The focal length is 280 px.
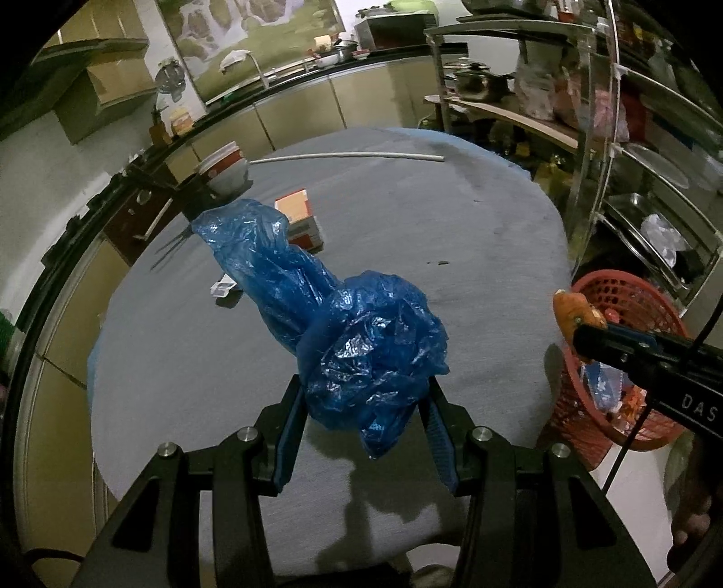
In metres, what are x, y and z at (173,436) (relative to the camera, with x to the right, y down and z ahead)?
(-0.201, 0.135, 0.225)

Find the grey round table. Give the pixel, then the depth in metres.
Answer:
(407,217), 0.327 metres

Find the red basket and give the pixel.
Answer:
(633, 299)

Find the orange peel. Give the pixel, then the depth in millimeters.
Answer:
[576,312], 130 millimeters

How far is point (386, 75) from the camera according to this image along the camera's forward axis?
1.117 m

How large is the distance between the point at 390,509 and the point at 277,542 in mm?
94

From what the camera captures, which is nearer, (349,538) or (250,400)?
(349,538)

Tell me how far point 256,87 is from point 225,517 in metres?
2.170

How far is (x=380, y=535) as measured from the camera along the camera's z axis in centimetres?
14.3

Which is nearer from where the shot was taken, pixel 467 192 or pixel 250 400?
pixel 250 400

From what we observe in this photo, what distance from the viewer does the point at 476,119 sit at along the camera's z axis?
92.3cm

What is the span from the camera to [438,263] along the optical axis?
27.0cm

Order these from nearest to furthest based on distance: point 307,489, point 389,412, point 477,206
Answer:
1. point 389,412
2. point 307,489
3. point 477,206

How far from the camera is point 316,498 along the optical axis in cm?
16.9

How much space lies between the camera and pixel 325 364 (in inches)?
3.65

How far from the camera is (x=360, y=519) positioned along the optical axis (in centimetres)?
15.4

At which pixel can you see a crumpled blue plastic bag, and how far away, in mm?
[353,344], 93 mm

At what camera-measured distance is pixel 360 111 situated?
4.150 feet

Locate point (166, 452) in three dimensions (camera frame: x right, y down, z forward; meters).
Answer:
(-0.057, 0.042, 0.059)

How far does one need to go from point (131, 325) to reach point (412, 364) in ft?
1.672
